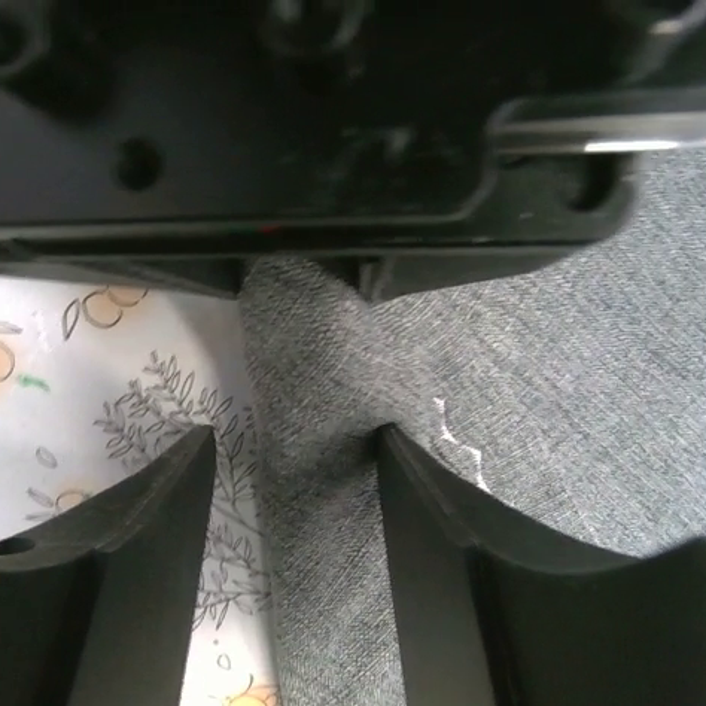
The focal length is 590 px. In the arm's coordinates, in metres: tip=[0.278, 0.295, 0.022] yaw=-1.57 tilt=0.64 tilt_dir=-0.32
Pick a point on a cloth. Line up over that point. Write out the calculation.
Cloth: at (599, 388)
Where the gripper would land: (287, 426)
Error right in the image ≈ 0.098 m
Error up in the image ≈ 0.004 m
Image right, in the arm's axes = (cos(yaw), sin(yaw)) = (cos(-1.57), sin(-1.57)) = (0.001, -1.000)
Image up, in the arm's axes = (-sin(yaw), cos(yaw)) = (1.000, 0.001)
Move = error right * image right + error up * image up = 0.098 * (0.001, -1.000) + 0.004 * (1.000, 0.001) = (0.004, -0.098) m
Goal = tip + move = (0.278, 0.295) + (0.004, -0.098) = (0.282, 0.197) m
Length of the move = sqrt(0.004^2 + (-0.098)^2) = 0.098 m
Lined up before moving (within 0.02 m)? 0.098 >= 0.02, so no
